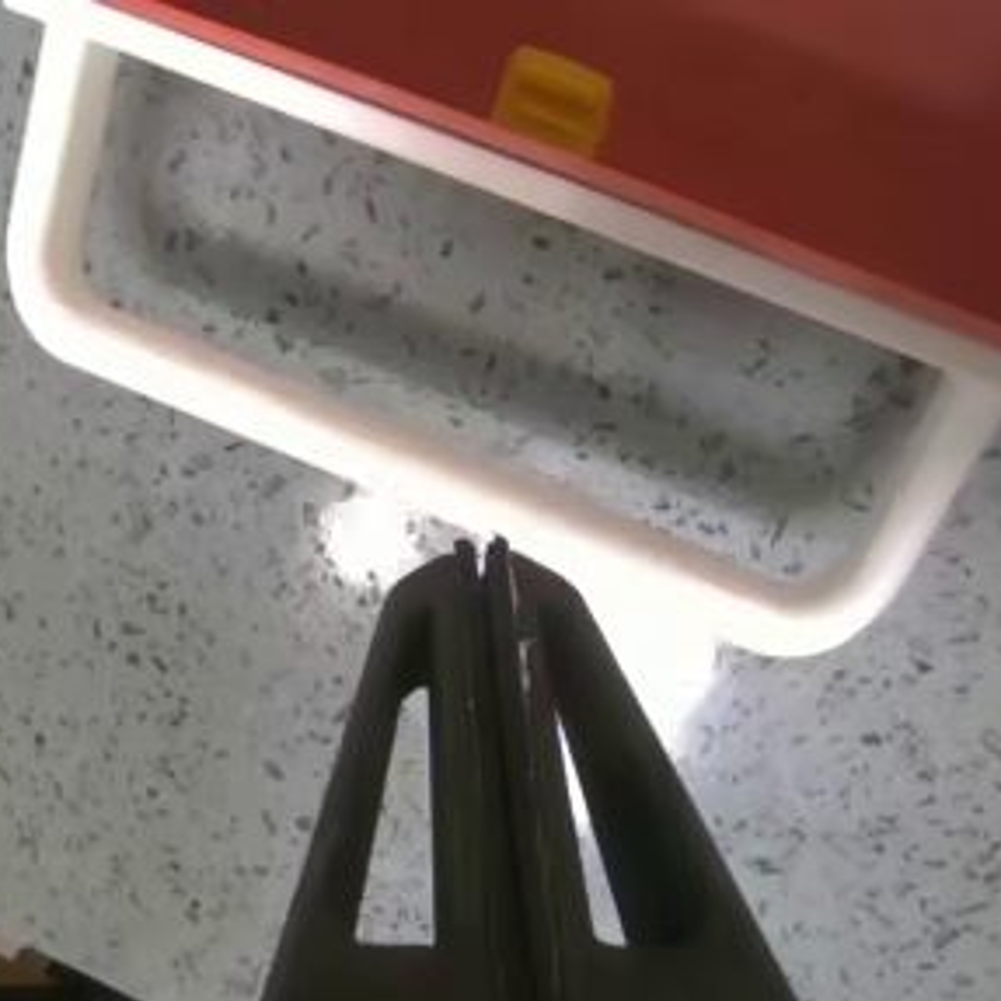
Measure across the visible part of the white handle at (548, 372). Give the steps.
Actual size ~ 14.8 cm
Endpoints: (23, 162), (933, 526)
Size in pixels = sqrt((933 - 23)**2 + (526 - 162)**2) = 980 px
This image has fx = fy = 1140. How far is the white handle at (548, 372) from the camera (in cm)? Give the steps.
Distance from the camera = focal length * actual size / size in pixels = 1140 * 14.8 / 980 = 17.2 cm
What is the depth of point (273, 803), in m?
0.253
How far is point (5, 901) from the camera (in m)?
0.281
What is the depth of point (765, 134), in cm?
18.4
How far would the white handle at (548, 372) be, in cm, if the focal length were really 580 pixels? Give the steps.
Distance from the camera = focal length * actual size / size in pixels = 580 * 14.8 / 980 = 8.8 cm
